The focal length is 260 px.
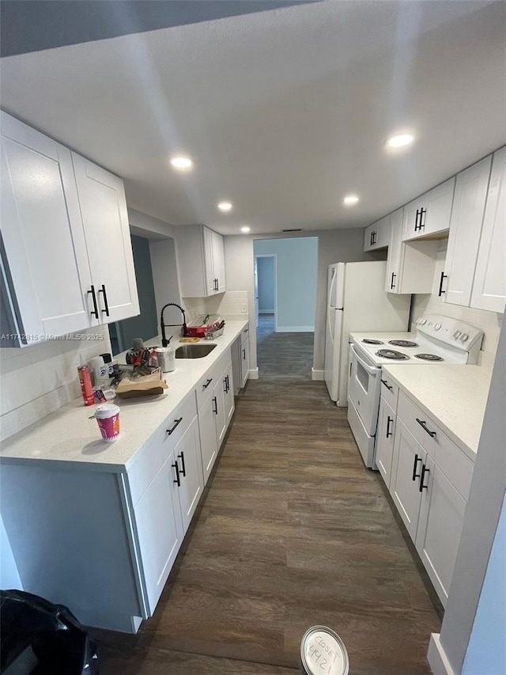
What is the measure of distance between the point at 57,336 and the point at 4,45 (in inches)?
34.6

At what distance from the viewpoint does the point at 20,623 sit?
34.4 inches

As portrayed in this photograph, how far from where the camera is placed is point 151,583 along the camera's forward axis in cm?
113

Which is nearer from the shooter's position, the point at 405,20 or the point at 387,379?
the point at 405,20

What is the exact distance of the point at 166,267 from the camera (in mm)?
2979

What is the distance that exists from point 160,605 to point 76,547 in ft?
1.89

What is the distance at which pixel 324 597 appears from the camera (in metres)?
1.30

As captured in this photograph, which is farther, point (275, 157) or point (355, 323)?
point (355, 323)

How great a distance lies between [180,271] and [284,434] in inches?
84.3

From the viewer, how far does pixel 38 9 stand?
58 centimetres

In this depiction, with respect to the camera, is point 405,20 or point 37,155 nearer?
point 405,20

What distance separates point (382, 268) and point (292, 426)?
1.96m

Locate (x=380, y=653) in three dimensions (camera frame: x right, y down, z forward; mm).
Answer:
(551, 1361, 1109)

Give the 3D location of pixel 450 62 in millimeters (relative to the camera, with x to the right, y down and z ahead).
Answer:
(566, -787, 738)

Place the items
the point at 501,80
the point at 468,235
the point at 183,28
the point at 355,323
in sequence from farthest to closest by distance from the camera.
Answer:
1. the point at 355,323
2. the point at 468,235
3. the point at 501,80
4. the point at 183,28

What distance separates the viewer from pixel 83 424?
1.20 metres

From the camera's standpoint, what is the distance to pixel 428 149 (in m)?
1.26

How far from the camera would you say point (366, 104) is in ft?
2.99

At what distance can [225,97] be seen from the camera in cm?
86

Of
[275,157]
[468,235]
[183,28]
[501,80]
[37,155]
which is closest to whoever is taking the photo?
[183,28]

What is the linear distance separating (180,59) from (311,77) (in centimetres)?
38

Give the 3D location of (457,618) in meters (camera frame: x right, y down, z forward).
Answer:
(0.74, 1.02, 0.93)

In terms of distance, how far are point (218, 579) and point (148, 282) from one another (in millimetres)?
3450
